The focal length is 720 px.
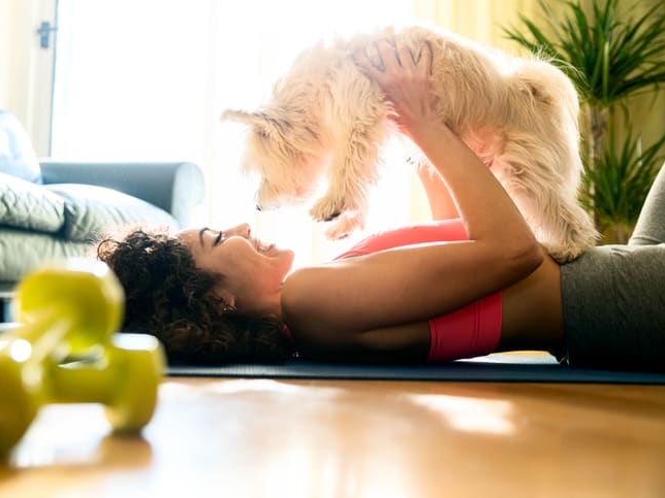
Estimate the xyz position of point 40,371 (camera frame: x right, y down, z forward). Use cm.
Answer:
(-26, 11, 65)

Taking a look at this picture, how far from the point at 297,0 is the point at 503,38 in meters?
1.22

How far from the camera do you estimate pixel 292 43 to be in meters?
4.21

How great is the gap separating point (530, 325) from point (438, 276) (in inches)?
9.9

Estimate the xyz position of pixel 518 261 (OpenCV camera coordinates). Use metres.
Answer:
(0.35, 0.02, 1.37)

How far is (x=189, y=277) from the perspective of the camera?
4.95ft

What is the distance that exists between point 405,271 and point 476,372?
0.85 feet

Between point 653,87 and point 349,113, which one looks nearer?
point 349,113

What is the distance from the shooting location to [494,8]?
13.2ft

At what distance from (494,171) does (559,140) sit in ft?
0.50

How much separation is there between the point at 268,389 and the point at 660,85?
3360 millimetres

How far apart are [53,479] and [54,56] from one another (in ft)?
14.9

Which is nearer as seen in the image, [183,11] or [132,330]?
[132,330]

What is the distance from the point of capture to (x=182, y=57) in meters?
4.42

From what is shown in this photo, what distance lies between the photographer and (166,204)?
3388 mm

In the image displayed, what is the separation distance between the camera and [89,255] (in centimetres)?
170

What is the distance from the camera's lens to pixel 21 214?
2578 millimetres

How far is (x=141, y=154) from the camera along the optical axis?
4.49 metres

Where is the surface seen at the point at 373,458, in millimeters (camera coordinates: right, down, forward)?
(39, 199, 683)

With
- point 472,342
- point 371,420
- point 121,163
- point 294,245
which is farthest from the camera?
point 294,245

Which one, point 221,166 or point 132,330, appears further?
point 221,166

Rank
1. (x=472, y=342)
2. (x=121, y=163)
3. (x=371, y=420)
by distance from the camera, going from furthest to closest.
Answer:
(x=121, y=163)
(x=472, y=342)
(x=371, y=420)

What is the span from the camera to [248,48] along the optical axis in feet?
14.1
